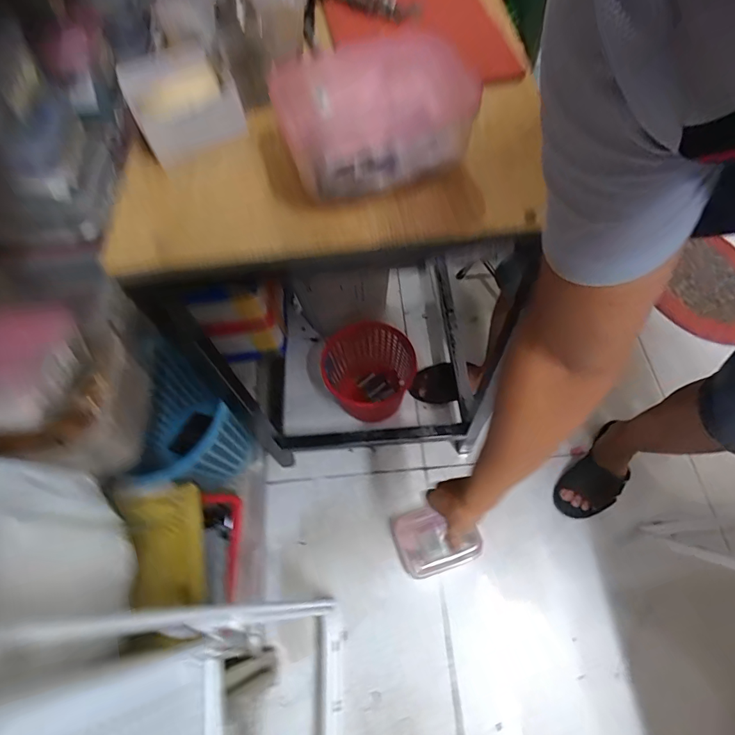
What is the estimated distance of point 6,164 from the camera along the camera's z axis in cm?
45.0

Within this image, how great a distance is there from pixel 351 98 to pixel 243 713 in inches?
34.99

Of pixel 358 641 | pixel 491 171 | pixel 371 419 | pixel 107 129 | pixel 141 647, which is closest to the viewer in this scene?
pixel 141 647

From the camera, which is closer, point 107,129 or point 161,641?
point 161,641

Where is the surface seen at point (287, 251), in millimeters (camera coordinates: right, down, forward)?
(-73, -106, 394)

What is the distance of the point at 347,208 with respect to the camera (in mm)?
403

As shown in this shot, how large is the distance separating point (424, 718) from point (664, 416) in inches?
27.36

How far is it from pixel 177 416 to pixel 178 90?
0.63 metres

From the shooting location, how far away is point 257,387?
0.97 meters

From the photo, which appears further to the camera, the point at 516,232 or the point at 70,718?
the point at 516,232

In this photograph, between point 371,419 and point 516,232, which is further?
point 371,419

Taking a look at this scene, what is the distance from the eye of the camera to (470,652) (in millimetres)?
850

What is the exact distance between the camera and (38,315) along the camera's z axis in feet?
1.41

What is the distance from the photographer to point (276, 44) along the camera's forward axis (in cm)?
45.8

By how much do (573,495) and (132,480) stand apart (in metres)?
0.85

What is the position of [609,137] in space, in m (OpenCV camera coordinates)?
(0.120, -0.114, 0.214)

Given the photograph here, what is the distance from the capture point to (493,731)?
0.78 m

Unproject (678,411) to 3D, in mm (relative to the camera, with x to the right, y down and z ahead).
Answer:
(511, 72, 709)

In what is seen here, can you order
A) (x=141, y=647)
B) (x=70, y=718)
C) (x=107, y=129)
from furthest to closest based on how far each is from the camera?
(x=107, y=129) > (x=141, y=647) > (x=70, y=718)

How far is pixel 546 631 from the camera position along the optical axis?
0.86m

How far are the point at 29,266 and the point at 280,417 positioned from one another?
593 mm

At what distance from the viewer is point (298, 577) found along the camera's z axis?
92.3 centimetres

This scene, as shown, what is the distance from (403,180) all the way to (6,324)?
412mm
